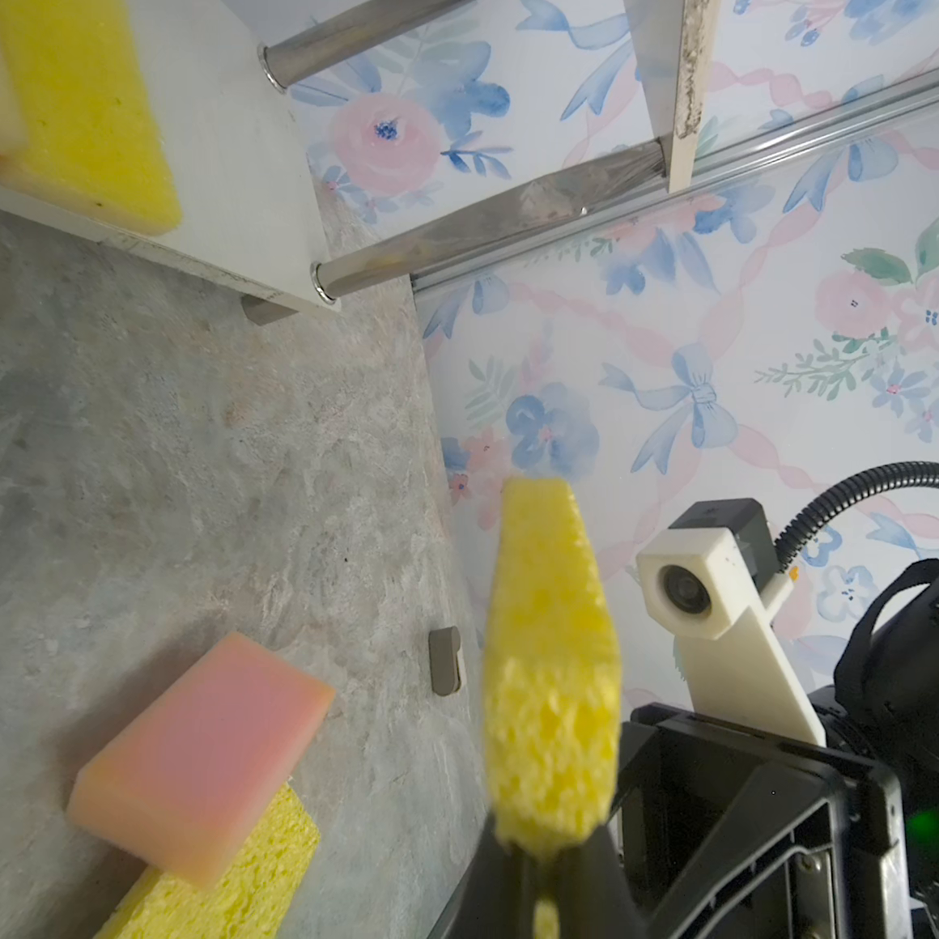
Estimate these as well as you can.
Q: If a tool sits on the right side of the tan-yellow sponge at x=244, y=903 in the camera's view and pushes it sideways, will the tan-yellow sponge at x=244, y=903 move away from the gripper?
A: Yes
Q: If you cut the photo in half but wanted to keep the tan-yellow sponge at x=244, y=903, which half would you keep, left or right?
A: Left
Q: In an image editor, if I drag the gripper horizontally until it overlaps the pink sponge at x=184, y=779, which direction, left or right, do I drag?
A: Left
